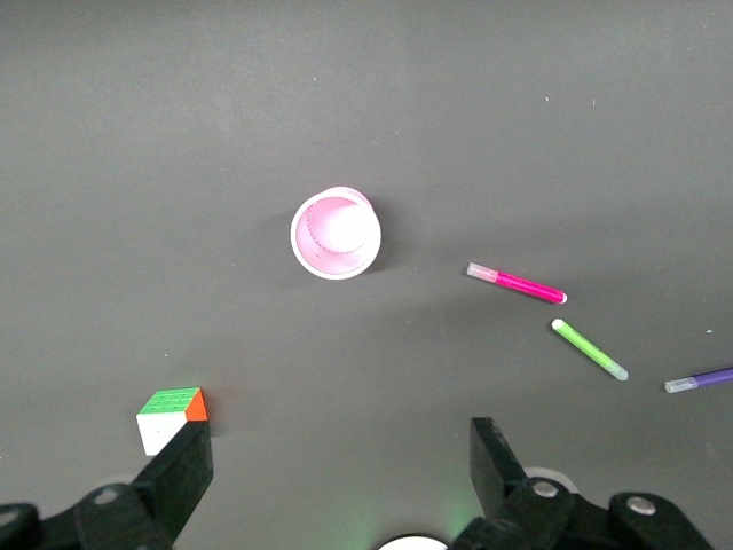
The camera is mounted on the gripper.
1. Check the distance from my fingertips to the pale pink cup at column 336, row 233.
39.7cm
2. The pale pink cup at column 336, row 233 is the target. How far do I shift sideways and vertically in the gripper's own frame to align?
3.2cm to the left and 8.6cm up
